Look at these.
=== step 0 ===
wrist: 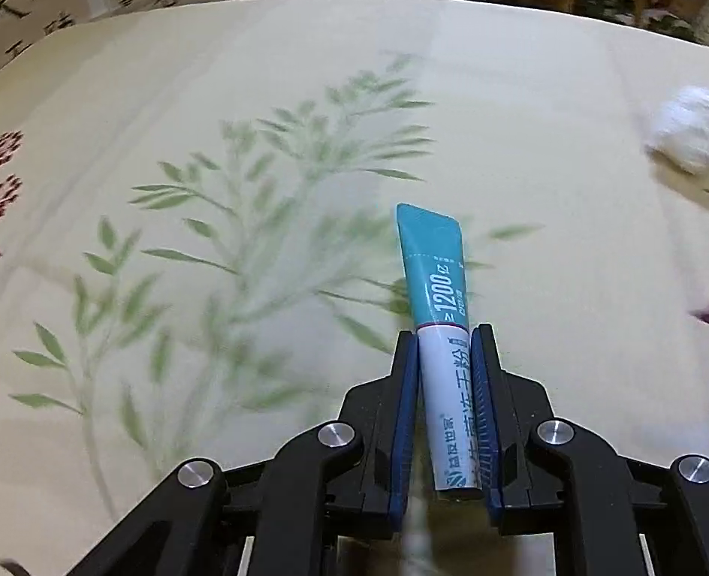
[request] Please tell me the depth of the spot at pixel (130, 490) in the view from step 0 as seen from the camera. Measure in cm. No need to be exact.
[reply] 12
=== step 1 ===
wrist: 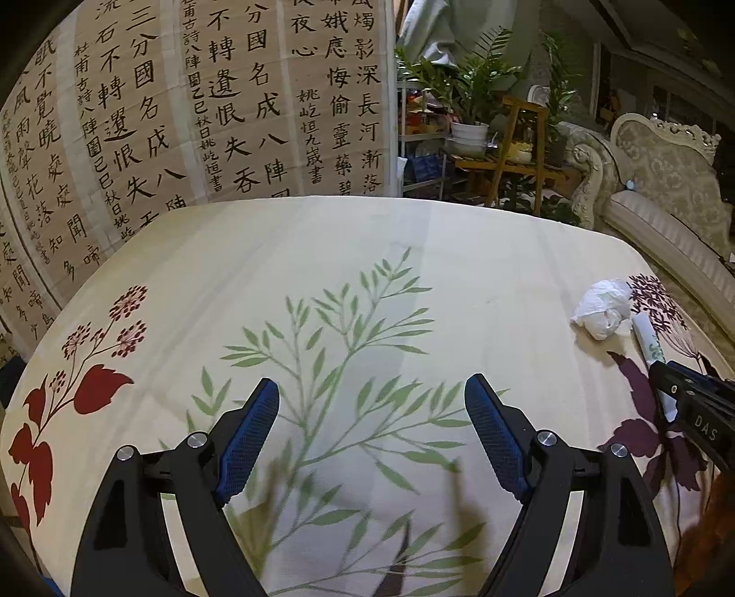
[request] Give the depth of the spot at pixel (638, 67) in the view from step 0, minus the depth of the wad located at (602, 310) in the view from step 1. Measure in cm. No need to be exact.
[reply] 9
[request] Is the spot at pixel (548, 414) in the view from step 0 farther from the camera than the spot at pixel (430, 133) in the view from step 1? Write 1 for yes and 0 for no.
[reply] 0
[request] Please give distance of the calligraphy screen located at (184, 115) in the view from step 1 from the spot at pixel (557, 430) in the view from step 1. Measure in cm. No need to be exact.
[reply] 88
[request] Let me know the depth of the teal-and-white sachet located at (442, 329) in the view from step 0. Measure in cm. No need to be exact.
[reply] 12
